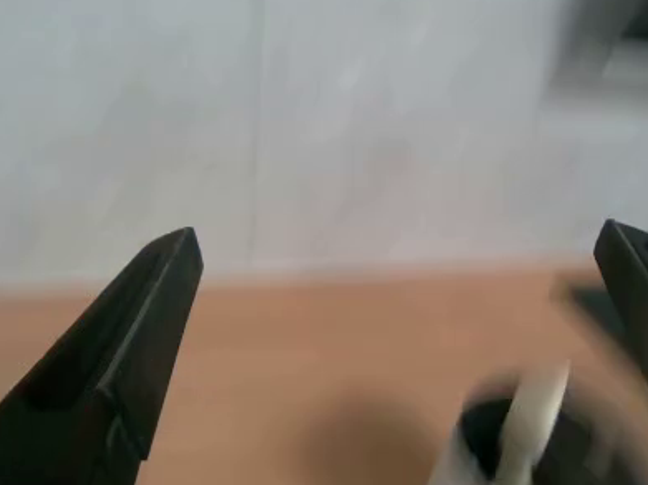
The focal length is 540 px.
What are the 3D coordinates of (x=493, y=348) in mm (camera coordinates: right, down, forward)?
(231, 145, 719)

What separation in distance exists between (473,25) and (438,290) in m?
0.37

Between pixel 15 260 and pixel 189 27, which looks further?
pixel 15 260

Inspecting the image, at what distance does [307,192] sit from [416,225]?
0.19 m

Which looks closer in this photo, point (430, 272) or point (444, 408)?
point (444, 408)

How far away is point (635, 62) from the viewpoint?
667mm

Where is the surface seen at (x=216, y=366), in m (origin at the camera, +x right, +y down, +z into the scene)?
(-0.125, 0.146, 0.638)

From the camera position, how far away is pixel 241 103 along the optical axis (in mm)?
665

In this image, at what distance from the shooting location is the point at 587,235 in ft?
2.97

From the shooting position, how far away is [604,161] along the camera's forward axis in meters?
0.85

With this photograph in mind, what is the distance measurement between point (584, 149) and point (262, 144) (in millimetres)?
501

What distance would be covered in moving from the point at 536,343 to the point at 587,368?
0.07 m

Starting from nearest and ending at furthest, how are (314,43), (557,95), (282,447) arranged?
1. (282,447)
2. (314,43)
3. (557,95)

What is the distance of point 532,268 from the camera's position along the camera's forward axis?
898 mm

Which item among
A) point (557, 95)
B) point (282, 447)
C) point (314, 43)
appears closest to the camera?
point (282, 447)

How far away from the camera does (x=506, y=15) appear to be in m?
0.68

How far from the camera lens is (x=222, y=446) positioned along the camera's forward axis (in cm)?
55.0

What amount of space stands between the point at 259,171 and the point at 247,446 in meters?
0.35

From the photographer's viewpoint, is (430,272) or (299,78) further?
(430,272)

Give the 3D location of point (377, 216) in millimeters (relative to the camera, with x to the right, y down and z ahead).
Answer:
(80, -39, 805)

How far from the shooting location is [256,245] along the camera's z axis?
788mm

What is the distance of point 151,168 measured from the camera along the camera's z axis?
0.69m

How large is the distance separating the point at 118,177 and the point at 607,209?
76.0cm
